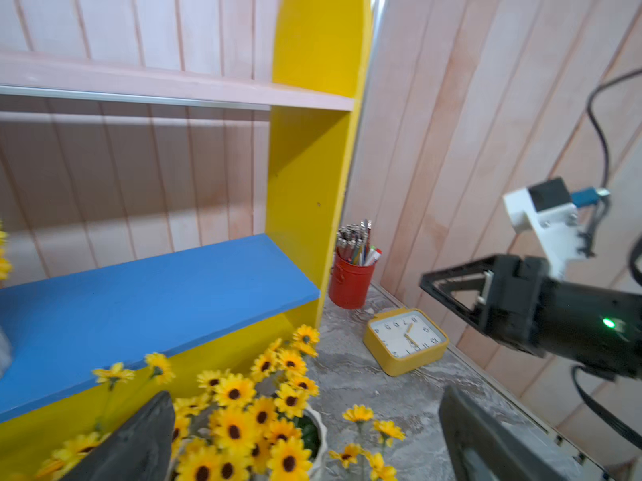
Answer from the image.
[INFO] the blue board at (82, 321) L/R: left
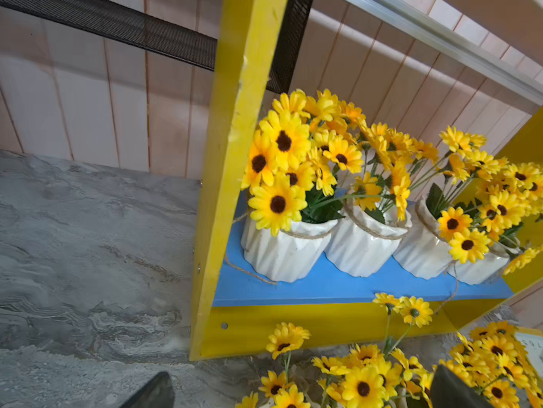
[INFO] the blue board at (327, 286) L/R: right
